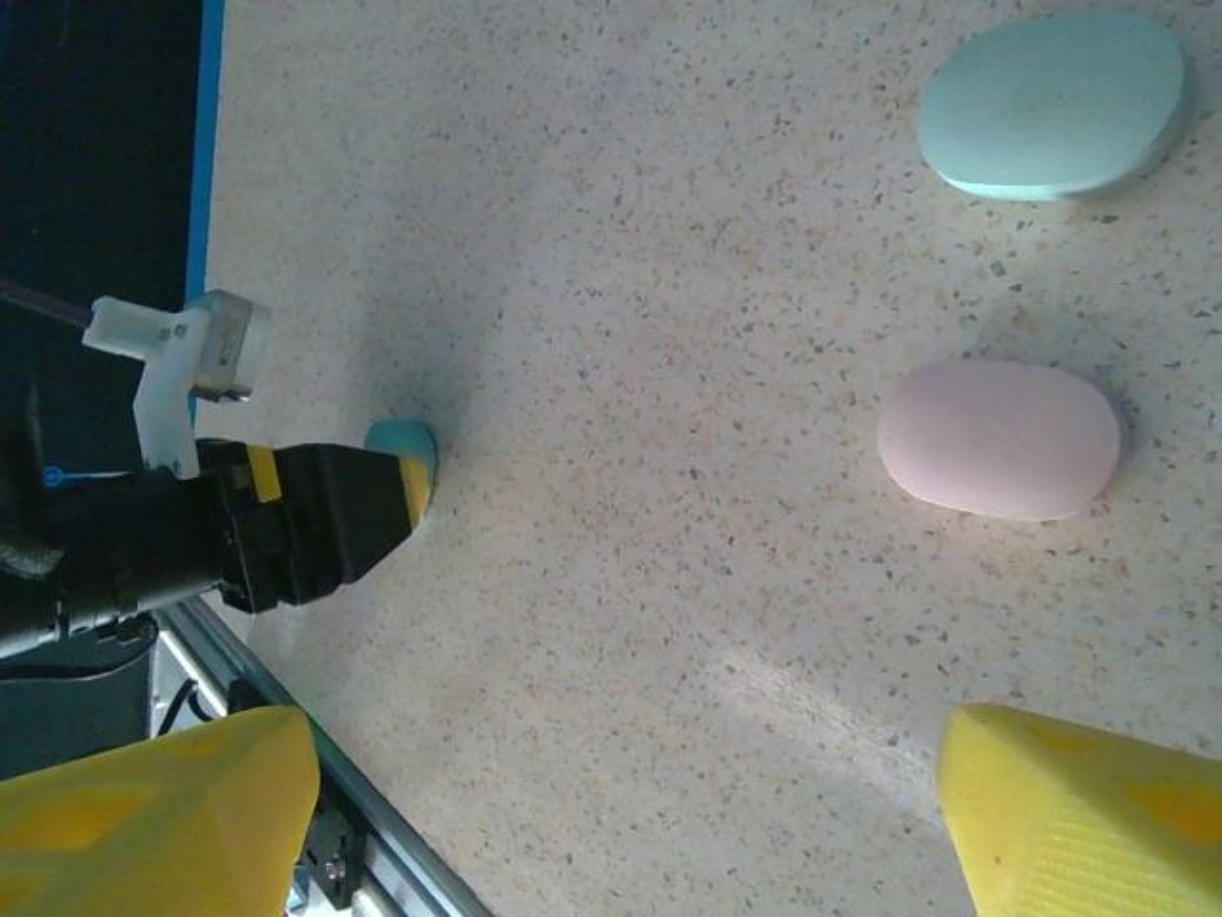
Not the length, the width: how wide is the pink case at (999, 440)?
~4.0 centimeters
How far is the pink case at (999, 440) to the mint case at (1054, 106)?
~8.2 centimeters
